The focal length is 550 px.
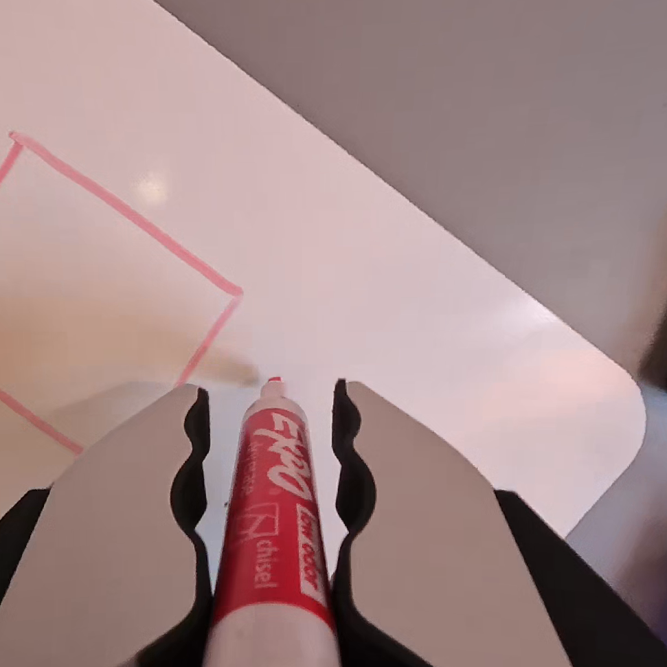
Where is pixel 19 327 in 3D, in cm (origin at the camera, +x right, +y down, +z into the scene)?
(-9.9, -0.1, 16.5)

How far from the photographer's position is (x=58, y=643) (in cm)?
5.9

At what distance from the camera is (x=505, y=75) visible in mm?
178

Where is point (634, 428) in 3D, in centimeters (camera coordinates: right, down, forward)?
(9.1, 3.2, 17.9)

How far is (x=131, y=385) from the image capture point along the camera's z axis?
0.552 ft

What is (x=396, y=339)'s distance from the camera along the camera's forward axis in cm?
17.5

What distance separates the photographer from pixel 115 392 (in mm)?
168

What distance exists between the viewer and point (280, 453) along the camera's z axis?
0.11 meters

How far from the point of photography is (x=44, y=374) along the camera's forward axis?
0.544ft

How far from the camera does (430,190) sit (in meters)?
0.18

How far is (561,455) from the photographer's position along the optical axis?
0.584ft
